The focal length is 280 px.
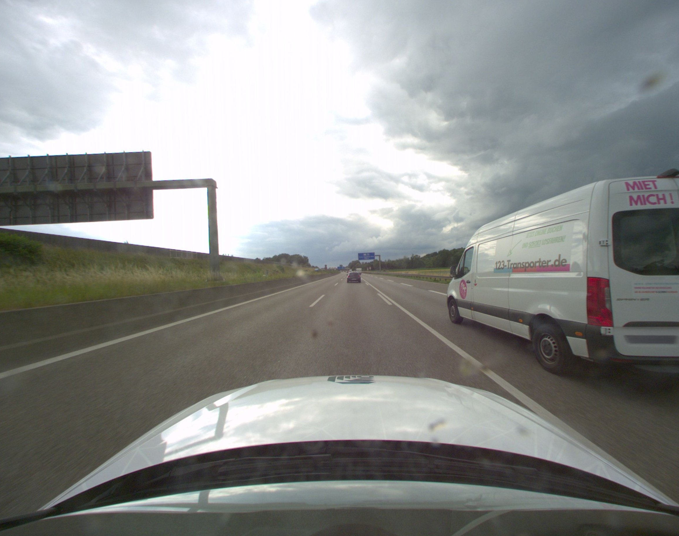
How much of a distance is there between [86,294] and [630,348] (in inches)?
414

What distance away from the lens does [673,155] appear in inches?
103

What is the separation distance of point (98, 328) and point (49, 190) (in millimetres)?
16937

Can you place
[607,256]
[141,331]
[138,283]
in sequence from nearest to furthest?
[607,256]
[141,331]
[138,283]

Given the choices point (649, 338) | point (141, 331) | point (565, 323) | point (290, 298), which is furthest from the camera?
point (290, 298)

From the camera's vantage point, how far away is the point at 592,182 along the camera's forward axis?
138 inches

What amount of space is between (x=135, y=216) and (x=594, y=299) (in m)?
22.1

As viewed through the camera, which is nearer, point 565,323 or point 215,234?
point 565,323

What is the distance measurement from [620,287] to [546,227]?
1.54 metres

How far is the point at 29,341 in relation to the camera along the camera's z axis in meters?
5.56

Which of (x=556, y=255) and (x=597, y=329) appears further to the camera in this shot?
(x=556, y=255)

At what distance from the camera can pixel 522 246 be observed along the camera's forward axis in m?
4.76

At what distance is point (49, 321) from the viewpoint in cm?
599

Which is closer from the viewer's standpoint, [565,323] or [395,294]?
[565,323]

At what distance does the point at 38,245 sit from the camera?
3284 centimetres

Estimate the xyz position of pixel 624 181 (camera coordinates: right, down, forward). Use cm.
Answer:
(316, -94, 304)

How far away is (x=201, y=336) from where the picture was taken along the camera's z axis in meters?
6.92

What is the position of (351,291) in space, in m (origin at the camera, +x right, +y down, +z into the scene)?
(0.89, 1.72, 20.95)

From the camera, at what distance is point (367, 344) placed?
19.1ft

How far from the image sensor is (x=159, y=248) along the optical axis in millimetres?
57600

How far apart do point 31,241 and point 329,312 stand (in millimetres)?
44277

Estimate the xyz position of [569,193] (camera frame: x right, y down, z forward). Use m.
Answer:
(3.22, -1.02, 3.86)

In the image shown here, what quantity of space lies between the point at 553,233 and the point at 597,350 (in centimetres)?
168
